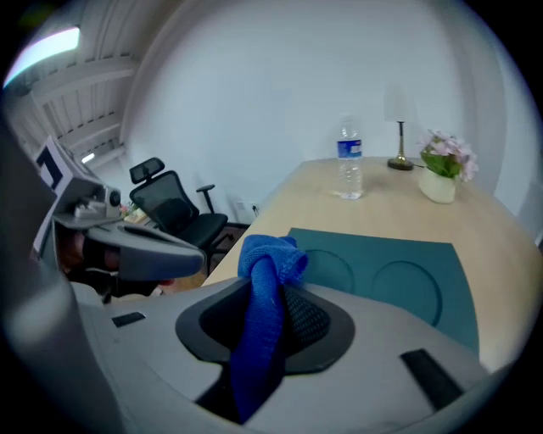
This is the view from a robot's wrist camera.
Is a blue cloth visible?
Answer:
yes
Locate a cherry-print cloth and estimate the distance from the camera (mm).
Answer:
not visible
